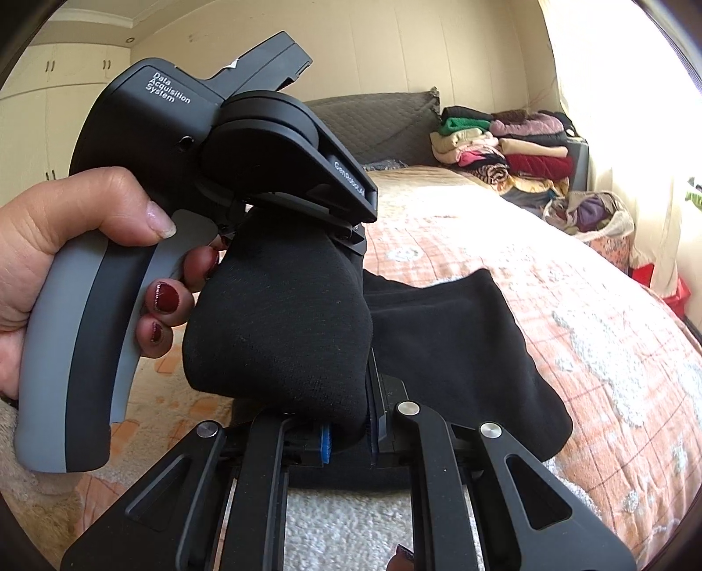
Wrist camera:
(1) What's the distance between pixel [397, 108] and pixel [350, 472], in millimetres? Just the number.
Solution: 2133
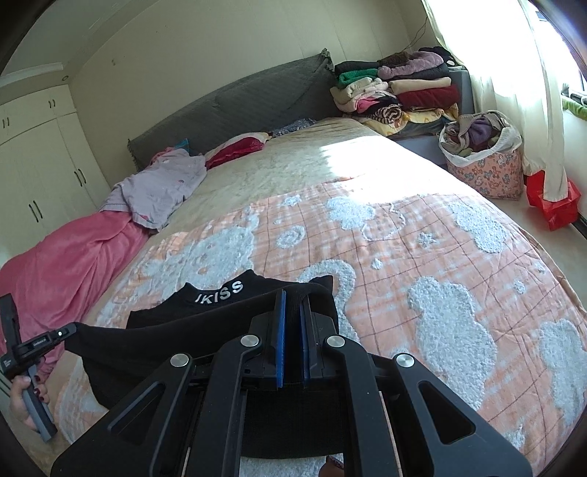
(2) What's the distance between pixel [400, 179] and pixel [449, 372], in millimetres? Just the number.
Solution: 449
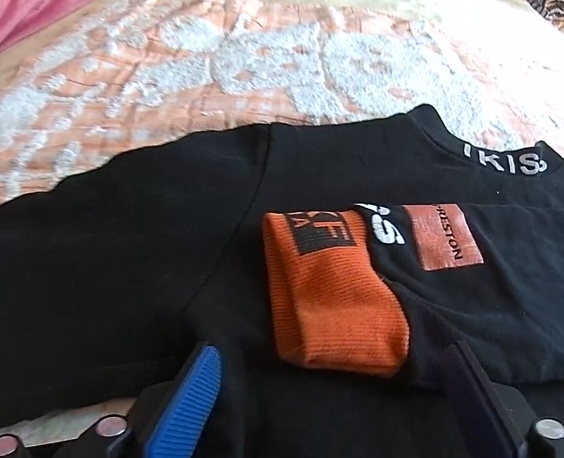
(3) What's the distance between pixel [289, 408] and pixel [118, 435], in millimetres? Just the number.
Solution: 91
